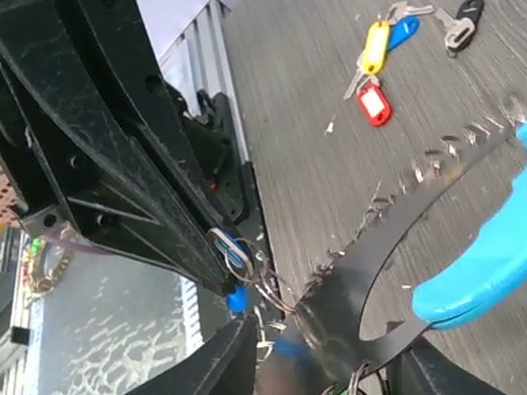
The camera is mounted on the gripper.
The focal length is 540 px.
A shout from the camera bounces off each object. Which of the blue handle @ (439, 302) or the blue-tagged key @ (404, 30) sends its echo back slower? the blue-tagged key
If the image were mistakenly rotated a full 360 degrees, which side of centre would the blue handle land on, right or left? right
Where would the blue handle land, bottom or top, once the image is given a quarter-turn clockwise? bottom
